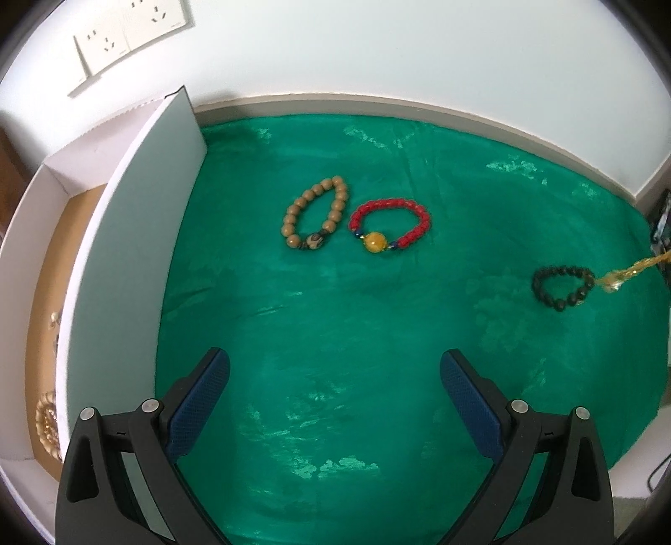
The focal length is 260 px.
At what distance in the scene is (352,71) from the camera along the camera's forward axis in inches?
8.64

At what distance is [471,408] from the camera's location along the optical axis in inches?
2.95

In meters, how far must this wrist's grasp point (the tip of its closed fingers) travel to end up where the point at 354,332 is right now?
0.059

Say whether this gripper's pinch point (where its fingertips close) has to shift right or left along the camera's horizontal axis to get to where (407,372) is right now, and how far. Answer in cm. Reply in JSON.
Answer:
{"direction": "right", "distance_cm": 5.5}

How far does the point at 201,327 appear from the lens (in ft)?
0.610

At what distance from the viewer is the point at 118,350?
0.426ft

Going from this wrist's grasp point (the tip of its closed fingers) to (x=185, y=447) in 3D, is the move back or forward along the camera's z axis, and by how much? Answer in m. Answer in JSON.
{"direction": "back", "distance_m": 0.068}

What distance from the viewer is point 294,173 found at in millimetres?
245

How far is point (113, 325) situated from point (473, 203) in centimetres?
33.5

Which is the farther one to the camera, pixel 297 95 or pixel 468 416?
pixel 297 95

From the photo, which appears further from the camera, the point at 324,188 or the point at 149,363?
the point at 324,188

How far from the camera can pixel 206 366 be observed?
89 mm

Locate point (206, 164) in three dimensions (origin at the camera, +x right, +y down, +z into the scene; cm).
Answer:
(-14.7, -13.2, 25.8)

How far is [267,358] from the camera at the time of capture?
17.8 centimetres

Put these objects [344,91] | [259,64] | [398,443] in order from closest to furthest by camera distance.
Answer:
[398,443] → [259,64] → [344,91]

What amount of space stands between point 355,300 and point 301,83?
24.7cm

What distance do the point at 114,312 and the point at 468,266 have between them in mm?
284

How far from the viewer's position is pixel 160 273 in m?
0.192

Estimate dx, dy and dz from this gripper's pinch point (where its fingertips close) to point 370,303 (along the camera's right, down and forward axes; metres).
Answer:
(0.029, -0.015, 0.065)

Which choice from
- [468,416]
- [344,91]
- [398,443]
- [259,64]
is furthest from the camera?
[344,91]

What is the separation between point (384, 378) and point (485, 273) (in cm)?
13.0

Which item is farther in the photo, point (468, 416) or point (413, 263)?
point (413, 263)

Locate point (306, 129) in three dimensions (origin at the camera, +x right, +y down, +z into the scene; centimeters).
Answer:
(-2.8, -16.5, 25.7)

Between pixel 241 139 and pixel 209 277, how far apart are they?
0.563 feet

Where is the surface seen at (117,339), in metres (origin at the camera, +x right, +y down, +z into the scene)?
(-0.150, 0.044, 0.131)

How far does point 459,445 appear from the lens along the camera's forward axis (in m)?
0.149

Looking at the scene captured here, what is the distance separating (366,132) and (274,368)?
0.830 feet
